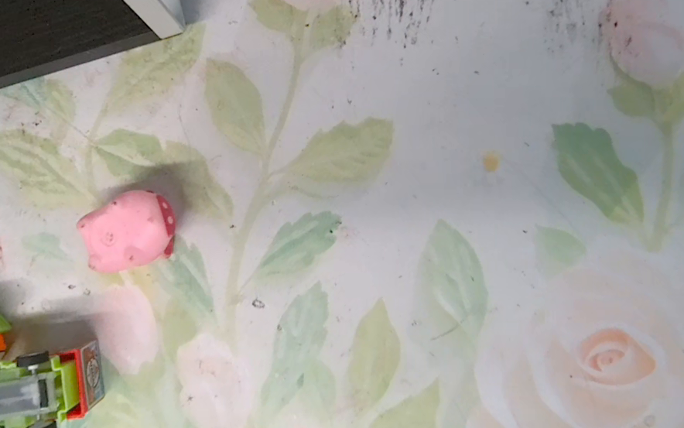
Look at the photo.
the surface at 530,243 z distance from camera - 10 inches
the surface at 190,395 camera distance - 10 inches
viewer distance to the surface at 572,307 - 10 inches
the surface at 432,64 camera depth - 10 inches
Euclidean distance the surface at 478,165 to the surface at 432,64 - 2 inches
